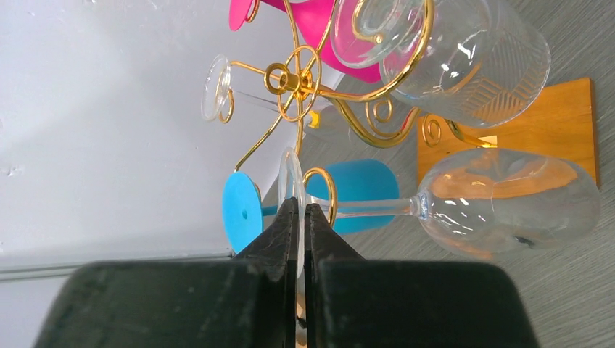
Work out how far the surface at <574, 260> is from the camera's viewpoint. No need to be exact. 34 cm
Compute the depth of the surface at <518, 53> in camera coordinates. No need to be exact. 16 cm
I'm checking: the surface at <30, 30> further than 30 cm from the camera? yep
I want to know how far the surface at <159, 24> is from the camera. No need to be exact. 51 cm
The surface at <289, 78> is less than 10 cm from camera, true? nope
